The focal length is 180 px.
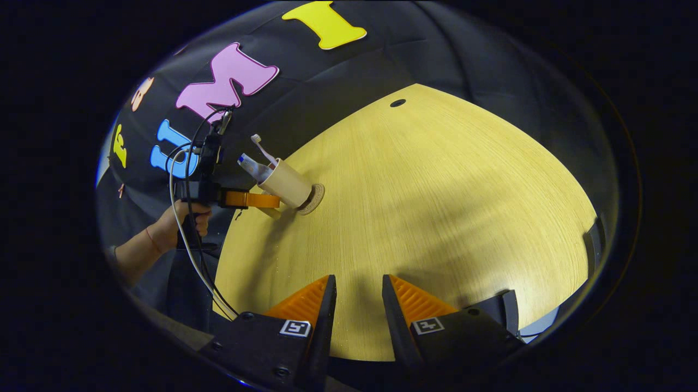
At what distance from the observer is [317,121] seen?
0.576 metres

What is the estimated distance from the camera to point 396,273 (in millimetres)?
187

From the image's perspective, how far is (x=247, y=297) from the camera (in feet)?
1.112

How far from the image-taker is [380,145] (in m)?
0.355

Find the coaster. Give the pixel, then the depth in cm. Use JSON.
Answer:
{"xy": [316, 196], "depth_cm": 38.8}

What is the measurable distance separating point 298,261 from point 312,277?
57 mm

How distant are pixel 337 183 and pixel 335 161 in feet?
0.304

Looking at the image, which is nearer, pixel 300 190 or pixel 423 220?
pixel 423 220

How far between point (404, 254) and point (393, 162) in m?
0.185

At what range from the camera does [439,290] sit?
5.63 inches

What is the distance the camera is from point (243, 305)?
13.07 inches

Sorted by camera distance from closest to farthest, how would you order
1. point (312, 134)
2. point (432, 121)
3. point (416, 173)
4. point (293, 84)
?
point (416, 173) < point (432, 121) < point (293, 84) < point (312, 134)

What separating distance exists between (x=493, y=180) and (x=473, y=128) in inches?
5.08

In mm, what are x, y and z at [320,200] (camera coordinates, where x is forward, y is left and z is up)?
(372, 64, 3)

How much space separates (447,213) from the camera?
0.617ft

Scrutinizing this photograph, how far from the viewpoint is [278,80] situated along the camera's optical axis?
395mm

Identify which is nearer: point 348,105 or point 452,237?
point 452,237

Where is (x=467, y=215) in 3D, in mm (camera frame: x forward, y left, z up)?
(170, -135, -19)
